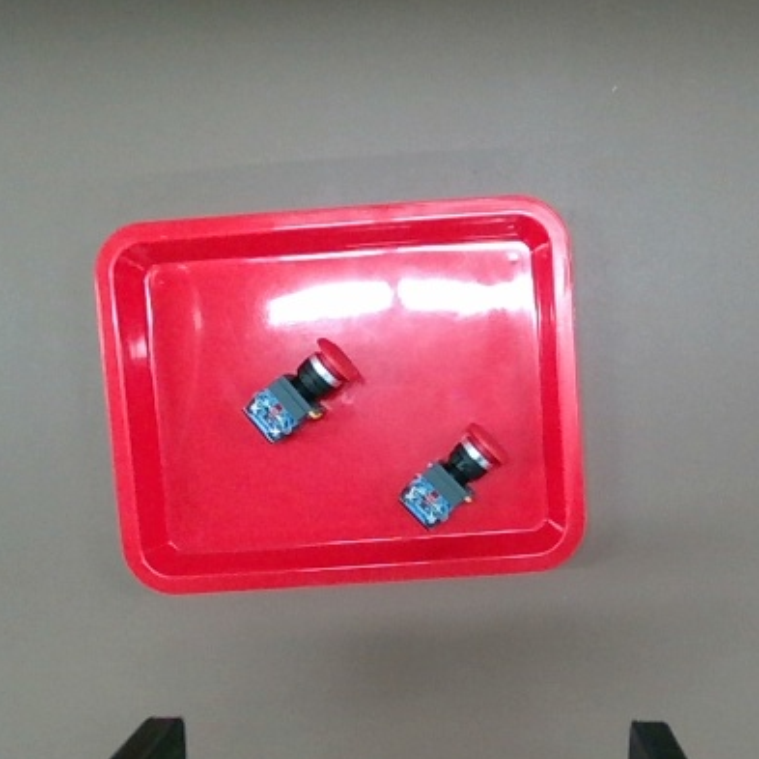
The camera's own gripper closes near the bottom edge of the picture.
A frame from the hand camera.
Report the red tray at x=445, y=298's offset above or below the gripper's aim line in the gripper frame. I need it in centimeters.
up by 14.0 centimeters
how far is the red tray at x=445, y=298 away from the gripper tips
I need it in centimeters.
41.8 centimeters
